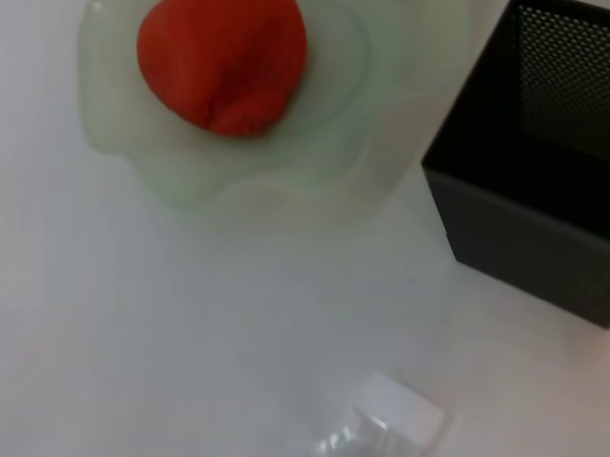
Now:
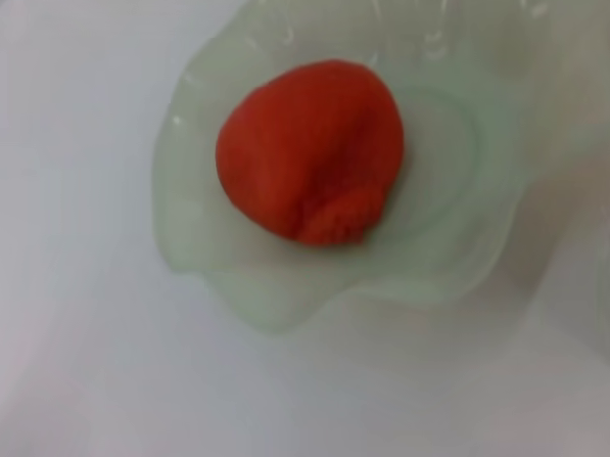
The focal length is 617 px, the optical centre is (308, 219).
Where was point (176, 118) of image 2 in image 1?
[98, 3]
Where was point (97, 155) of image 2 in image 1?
[17, 24]
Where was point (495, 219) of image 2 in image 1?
[373, 126]
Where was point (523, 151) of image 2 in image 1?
[403, 69]
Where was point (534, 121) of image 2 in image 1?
[416, 42]
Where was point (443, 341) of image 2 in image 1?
[321, 222]
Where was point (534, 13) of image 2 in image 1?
out of view
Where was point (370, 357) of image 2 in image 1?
[263, 231]
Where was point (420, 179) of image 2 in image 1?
[318, 84]
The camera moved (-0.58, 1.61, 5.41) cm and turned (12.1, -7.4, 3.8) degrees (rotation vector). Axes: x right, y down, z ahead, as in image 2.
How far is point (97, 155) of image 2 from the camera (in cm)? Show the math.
In image 1: (17, 24)
Lens distortion: small
Without the rotation = (17, 24) rotated by (-12.1, 7.4, -3.8) degrees = (111, 182)
Disparity in y = 182 - 155 = 27 px
Pixels from centre = 182 - 219 = -37 px
Depth = (focal length · move down - pixels from centre · move ahead) / disparity = (617 · 1.61 - (-37) · 5.41) / 27 = (993.37 - (-200.17)) / 27 = 1193.54 / 27 = 44.2 cm
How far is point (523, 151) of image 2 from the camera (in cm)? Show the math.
In image 1: (403, 69)
Lens distortion: small
Without the rotation = (403, 69) rotated by (-12.1, 7.4, -3.8) degrees = (477, 191)
Disparity in x = 477 - 523 = -46 px
Pixels from centre = 477 - 308 = 169 px
Depth = (focal length · move right - pixels from centre · move ahead) / disparity = (617 · (-0.58) - 169 · 5.41) / (-46) = (-357.86 - 914.29) / (-46) = -1272.15 / (-46) = 27.7 cm
